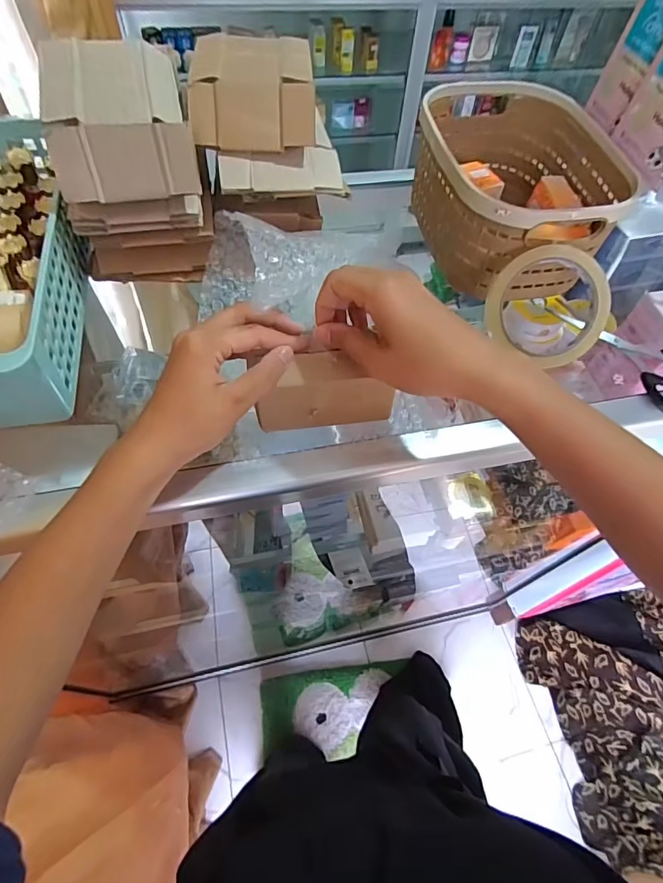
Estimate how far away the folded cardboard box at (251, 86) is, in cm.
38.7
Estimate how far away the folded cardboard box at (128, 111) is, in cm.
35.9
